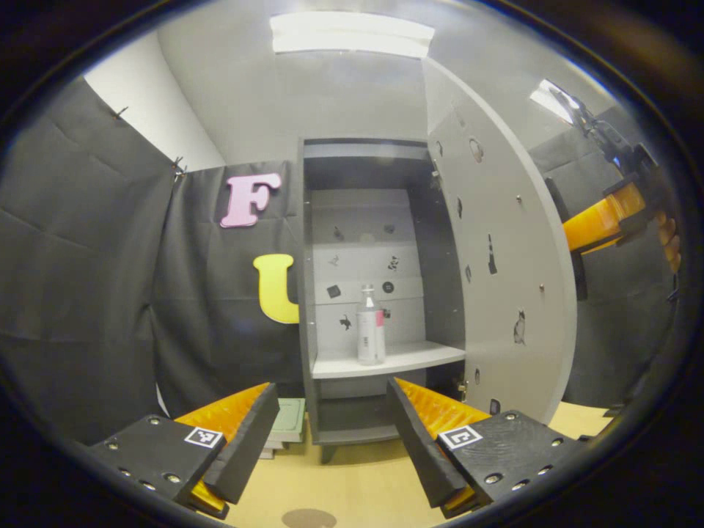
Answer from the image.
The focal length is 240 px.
The distance between the lens and pixel (400, 195) is 90.6 cm.
Of pixel (422, 309) and pixel (408, 160), the one sitting further away is pixel (422, 309).
Measured from the camera, pixel (378, 389) is 70.7 cm away.
The camera sees pixel (185, 386) at a depth of 74.6 cm.
